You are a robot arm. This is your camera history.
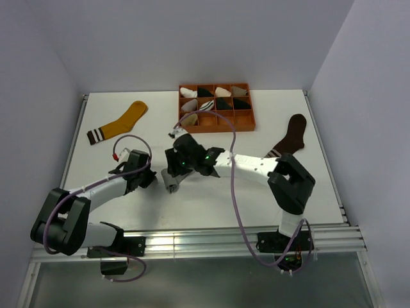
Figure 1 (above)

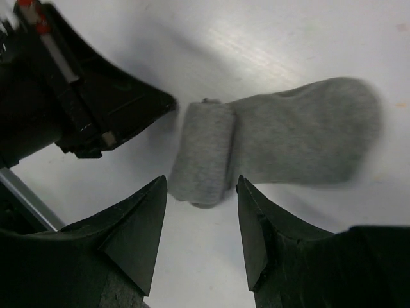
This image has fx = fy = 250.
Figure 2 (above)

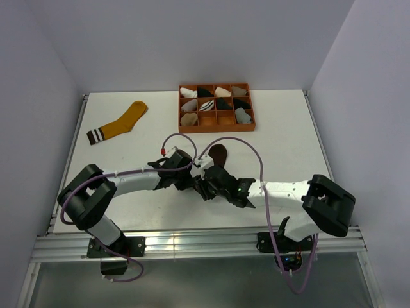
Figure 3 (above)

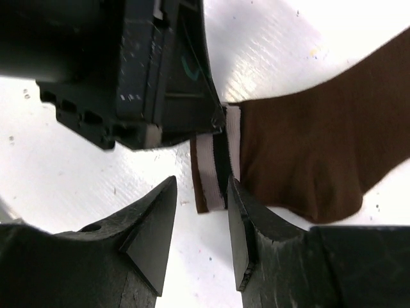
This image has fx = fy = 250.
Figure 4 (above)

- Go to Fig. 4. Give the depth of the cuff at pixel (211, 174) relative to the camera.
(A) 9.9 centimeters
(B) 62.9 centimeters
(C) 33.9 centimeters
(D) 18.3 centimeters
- D
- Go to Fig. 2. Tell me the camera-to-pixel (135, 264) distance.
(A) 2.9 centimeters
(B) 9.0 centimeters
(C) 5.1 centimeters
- B
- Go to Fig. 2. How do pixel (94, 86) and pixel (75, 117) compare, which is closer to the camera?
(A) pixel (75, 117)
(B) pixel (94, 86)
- A
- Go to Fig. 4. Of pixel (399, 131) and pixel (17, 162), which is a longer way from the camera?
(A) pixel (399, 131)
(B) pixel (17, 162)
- B
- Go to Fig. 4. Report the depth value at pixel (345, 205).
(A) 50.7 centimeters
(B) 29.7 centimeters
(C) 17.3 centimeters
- C
